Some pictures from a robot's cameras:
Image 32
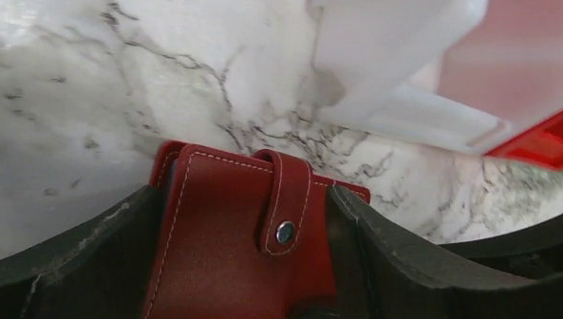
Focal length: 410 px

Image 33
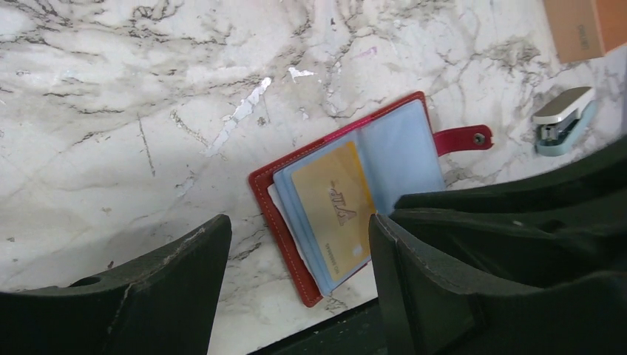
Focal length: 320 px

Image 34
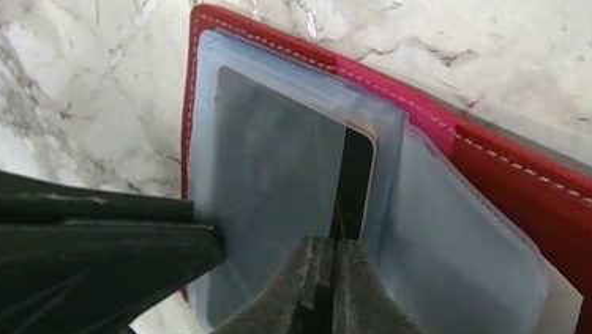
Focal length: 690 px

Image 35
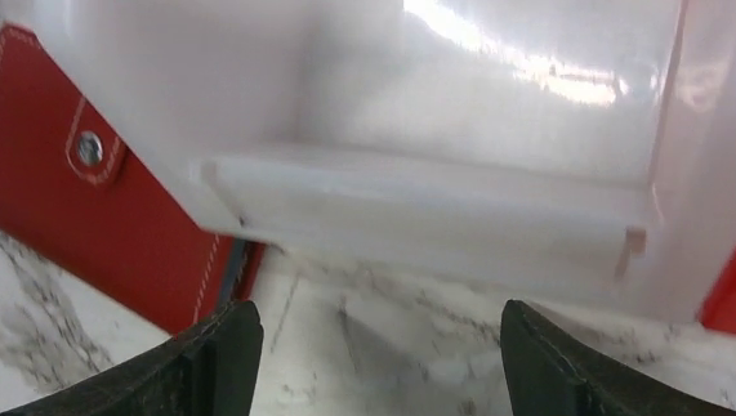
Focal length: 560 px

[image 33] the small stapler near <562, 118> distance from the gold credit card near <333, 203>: 0.302 m
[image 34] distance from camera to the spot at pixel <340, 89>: 0.163 m
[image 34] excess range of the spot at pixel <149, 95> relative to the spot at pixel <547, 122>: 0.116 m
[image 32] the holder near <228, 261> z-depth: 0.156 m
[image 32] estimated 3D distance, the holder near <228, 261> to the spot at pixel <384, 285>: 0.083 m
